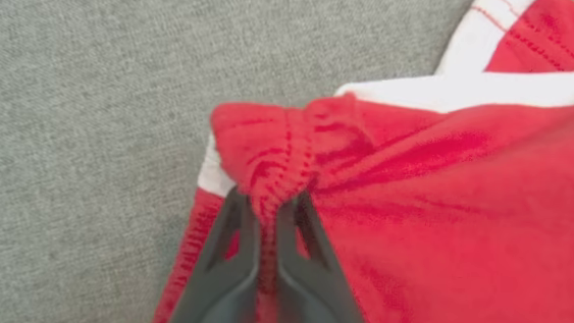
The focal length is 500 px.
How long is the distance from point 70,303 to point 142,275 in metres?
0.021

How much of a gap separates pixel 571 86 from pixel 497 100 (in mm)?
24

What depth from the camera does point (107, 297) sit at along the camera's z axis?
0.136 meters

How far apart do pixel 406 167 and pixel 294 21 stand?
0.056 m

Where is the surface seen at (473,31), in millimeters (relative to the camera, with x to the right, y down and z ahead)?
(57, -40, 158)

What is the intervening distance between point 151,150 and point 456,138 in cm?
8.6

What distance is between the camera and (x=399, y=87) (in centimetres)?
15.0

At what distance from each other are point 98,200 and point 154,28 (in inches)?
2.13

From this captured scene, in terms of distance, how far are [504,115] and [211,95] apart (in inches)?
3.30

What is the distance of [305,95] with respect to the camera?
150 millimetres

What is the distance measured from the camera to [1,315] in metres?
0.132

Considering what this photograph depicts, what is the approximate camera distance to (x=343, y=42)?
0.504 feet

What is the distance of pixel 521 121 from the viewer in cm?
14.3

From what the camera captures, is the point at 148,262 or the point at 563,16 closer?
the point at 148,262

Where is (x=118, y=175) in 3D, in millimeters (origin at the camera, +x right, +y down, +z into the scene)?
(-49, 4, 140)

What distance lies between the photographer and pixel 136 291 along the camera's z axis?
137 millimetres

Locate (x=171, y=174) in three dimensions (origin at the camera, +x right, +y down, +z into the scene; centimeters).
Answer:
(-3.4, 0.4, 14.2)

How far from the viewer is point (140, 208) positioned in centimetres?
14.0

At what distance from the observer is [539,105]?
14.9cm

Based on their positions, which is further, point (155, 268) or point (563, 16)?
point (563, 16)
